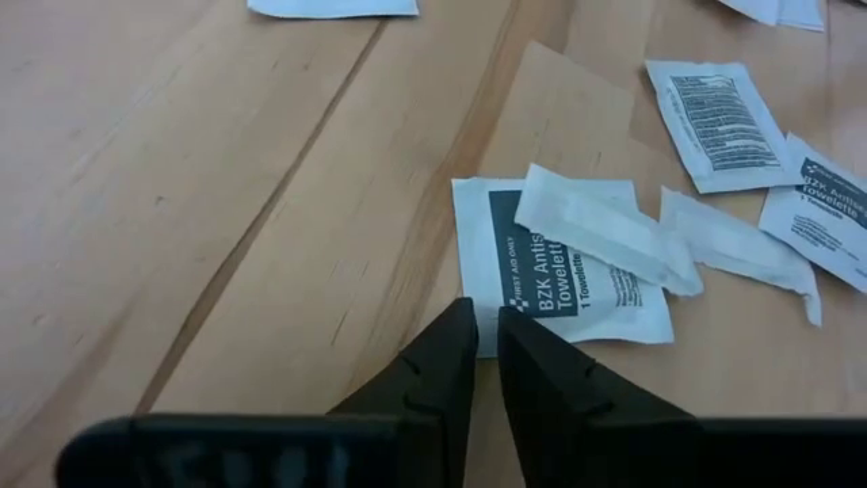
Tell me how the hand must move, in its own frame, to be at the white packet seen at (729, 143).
Right 3.9 inches, then up 1.4 inches, then forward 2.7 inches

